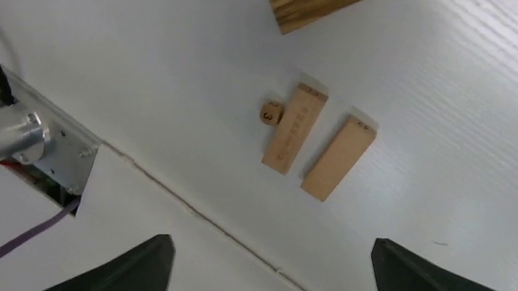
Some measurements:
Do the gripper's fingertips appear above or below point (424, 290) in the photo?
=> above
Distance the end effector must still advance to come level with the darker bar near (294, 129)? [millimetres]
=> approximately 146 millimetres
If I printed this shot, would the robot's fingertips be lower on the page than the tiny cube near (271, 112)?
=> yes
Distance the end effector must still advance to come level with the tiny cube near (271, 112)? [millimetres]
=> approximately 155 millimetres
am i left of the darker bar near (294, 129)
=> yes
